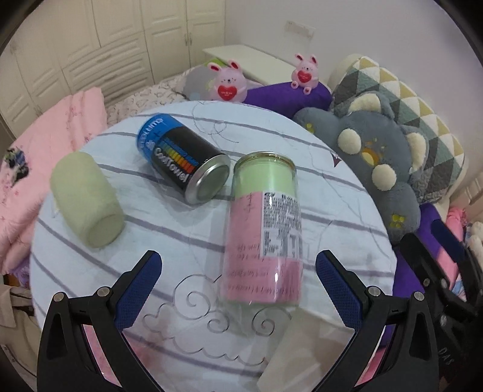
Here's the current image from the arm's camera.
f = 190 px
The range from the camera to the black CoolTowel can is 16 cm.
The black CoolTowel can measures 6 cm across.
